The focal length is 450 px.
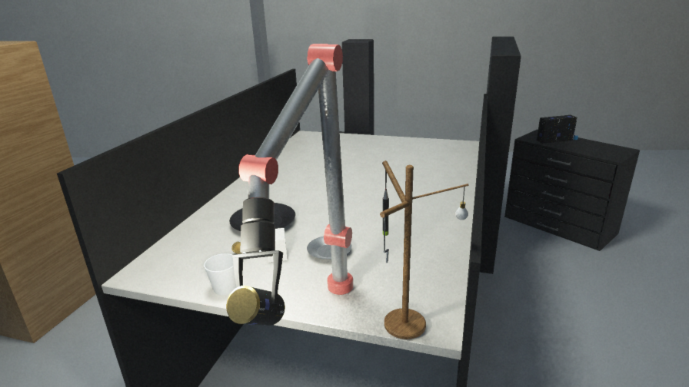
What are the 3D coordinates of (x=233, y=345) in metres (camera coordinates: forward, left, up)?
(2.111, 0.520, -0.711)

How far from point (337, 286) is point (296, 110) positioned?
0.528m

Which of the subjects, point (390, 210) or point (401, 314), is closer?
point (390, 210)

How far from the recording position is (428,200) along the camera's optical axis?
5.855 ft

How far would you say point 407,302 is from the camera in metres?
1.102

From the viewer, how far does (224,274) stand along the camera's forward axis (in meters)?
1.237

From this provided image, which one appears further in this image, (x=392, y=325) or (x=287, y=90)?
(x=287, y=90)

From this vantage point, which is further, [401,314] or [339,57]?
[401,314]

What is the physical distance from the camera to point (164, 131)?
1542 mm

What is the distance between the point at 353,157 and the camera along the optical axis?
226.6 centimetres

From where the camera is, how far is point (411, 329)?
110.7 centimetres

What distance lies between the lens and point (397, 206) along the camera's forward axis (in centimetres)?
96.1

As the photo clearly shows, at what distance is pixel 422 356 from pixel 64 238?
184.6cm

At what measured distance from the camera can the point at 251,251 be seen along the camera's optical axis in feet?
2.832

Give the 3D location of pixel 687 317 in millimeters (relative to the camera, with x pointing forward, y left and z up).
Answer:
(2182, -1662, -601)

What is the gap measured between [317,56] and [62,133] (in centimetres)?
180.4

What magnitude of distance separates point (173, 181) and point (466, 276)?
105.3 centimetres
